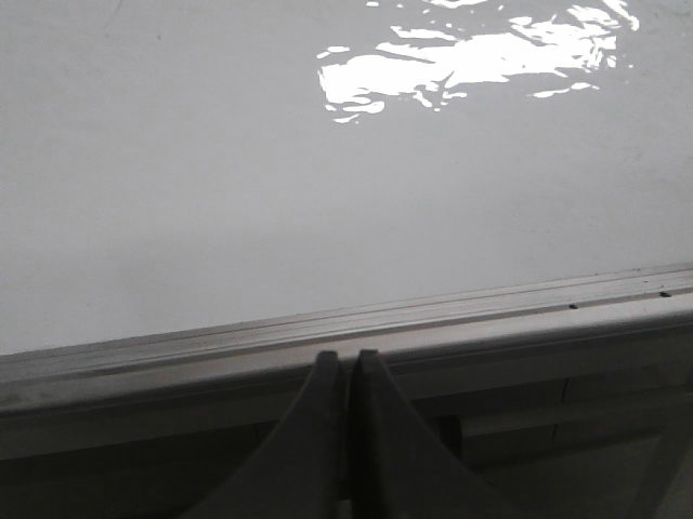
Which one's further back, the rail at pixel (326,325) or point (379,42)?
point (379,42)
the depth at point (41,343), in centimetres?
about 18.6 cm
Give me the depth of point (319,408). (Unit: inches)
about 3.4 in
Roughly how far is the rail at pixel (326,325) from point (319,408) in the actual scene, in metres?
about 0.094 m
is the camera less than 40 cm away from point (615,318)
yes
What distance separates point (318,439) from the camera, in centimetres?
about 7.8 cm
